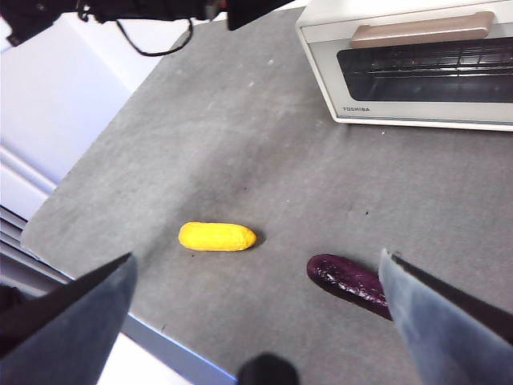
Operator: Suppose the eggplant is moved to where the corn now sits. Which way does it go in the image, left or right? Answer in JSON.
Robot: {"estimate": "left"}
Operator: Someone meant to say 'the left one' of the corn and the eggplant, as the camera sees them, but said 'the right one' by mistake. Which did they intend, the corn or the eggplant? Answer in JSON.
Robot: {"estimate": "the corn"}
